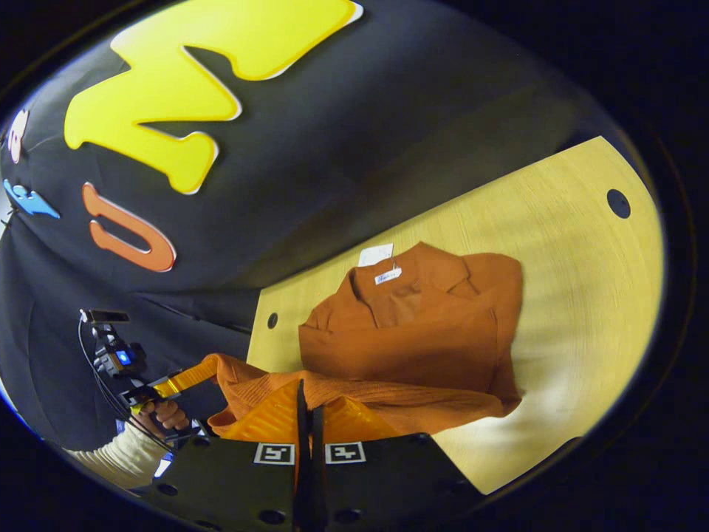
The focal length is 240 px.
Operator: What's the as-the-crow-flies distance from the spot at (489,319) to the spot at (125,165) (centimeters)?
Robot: 55.0 cm
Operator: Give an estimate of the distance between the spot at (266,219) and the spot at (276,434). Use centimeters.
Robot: 35.8 cm
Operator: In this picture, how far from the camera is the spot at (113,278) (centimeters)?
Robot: 50.9 cm
